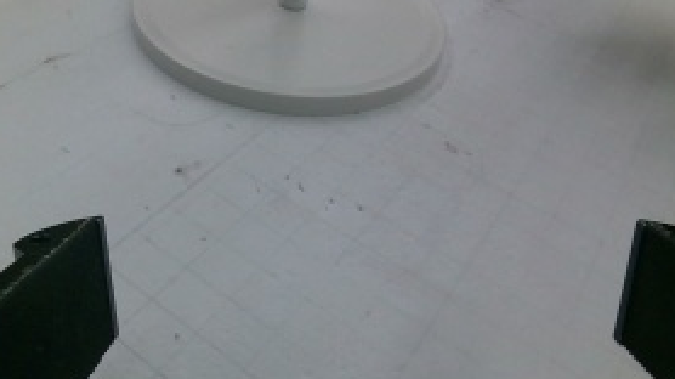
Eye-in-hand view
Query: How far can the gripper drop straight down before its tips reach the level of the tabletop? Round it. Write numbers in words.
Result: Ten centimetres
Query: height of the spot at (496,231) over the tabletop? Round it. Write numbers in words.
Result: Zero centimetres
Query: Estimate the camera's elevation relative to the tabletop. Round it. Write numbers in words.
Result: Eighteen centimetres
